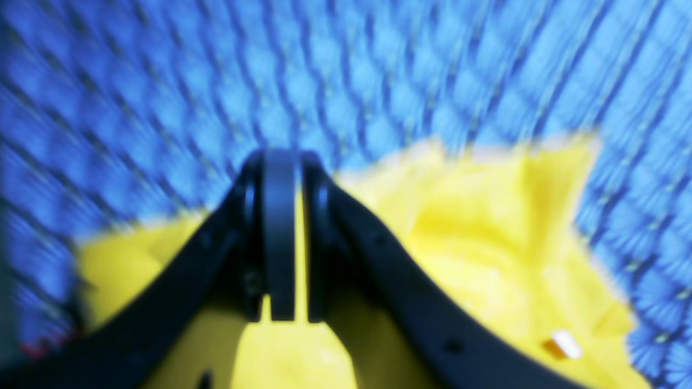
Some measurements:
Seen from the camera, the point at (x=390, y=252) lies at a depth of 79 mm.
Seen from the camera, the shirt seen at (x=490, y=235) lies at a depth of 234 mm.
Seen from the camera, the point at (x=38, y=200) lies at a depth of 209 mm.
